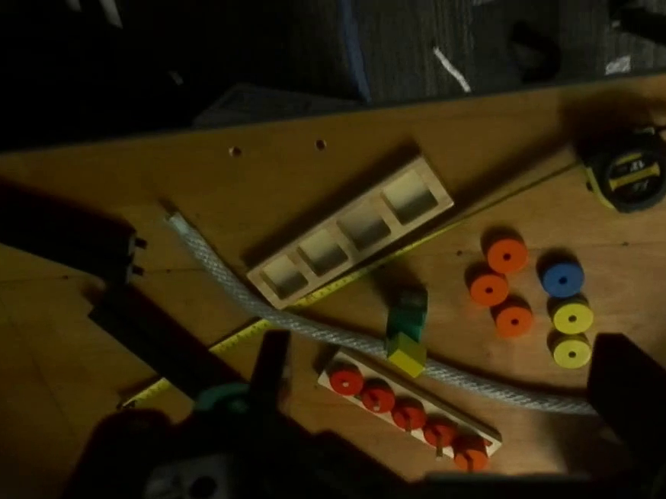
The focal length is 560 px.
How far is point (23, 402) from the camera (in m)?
0.764
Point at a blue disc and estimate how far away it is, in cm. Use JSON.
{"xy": [561, 279], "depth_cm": 51.2}
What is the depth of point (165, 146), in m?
0.524
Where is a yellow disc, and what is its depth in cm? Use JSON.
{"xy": [571, 315], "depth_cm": 52.9}
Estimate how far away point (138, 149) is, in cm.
53.0
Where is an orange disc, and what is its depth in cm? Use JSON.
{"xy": [507, 256], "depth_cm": 51.5}
